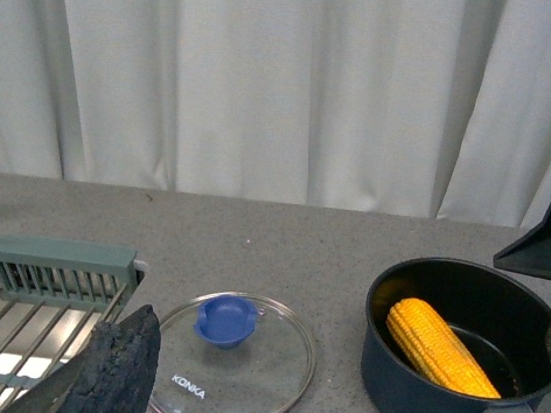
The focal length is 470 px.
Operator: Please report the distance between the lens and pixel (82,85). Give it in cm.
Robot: 67.0
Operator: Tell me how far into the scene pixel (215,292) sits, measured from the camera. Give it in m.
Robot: 0.545
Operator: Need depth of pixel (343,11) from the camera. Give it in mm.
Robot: 590
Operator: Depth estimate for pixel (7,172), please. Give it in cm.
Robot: 79.0
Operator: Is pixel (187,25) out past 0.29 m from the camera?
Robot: Yep.
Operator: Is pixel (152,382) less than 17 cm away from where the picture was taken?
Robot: Yep.
